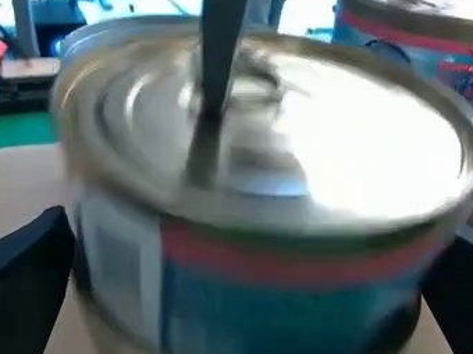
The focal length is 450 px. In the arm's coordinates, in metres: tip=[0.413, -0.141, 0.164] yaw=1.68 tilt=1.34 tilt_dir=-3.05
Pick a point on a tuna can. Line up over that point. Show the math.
Tuna can: pixel (263, 226)
Going straight down, the gripper lands at: (253, 240)
Error right in the picture ≈ -0.005 m (measured in the arm's xy plane; from this camera angle, the point appears right of the landing spot)
Error up in the picture ≈ -0.029 m (measured in the arm's xy plane; from this camera angle, the point appears above the landing spot)
Picture right, in the arm's axes = (cos(yaw), sin(yaw)) = (cos(1.68), sin(1.68)) = (-0.109, 0.994)
Picture up, in the arm's axes = (-sin(yaw), cos(yaw)) = (-0.994, -0.109)
Move = error right × picture right + error up × picture up = -0.005 × (-0.109, 0.994) + (-0.029) × (-0.994, -0.109) = (0.029, -0.002) m
Goal = tip + move = (0.413, -0.141) + (0.029, -0.002) = (0.442, -0.143) m
Distance to move = √(0.029² + (-0.002)²) = 0.029 m
Already lined up (within 0.02 m)? 0.029 ≥ 0.02, so no
